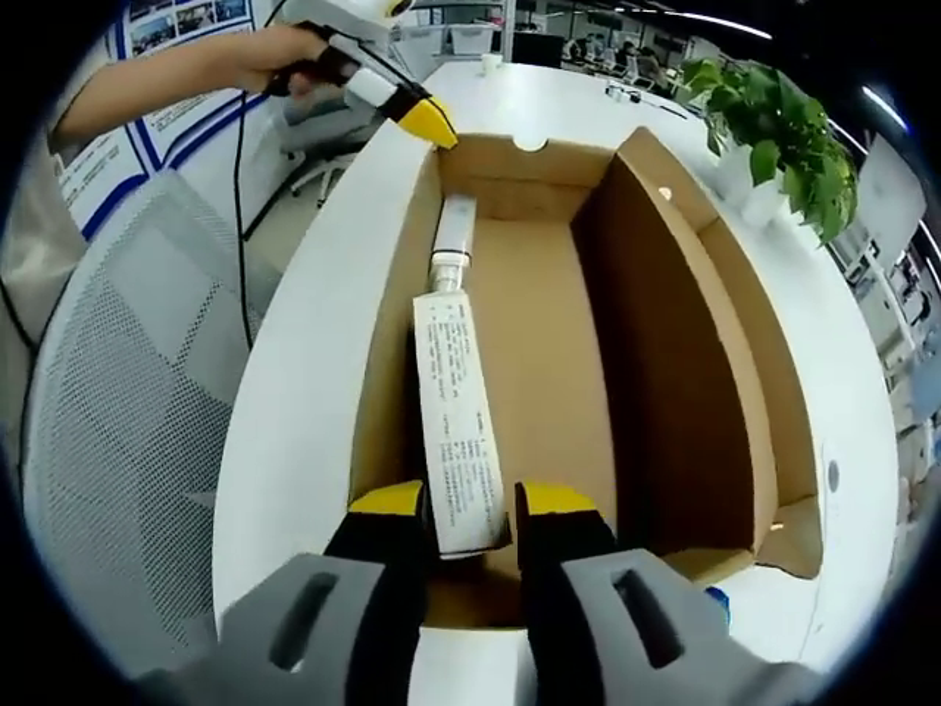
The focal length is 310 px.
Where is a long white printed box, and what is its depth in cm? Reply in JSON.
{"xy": [465, 484], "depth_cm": 10.8}
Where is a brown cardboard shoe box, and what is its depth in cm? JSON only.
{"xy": [641, 374], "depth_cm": 17.5}
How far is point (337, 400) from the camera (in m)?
0.190
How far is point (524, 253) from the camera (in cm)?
25.3
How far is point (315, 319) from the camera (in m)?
0.222
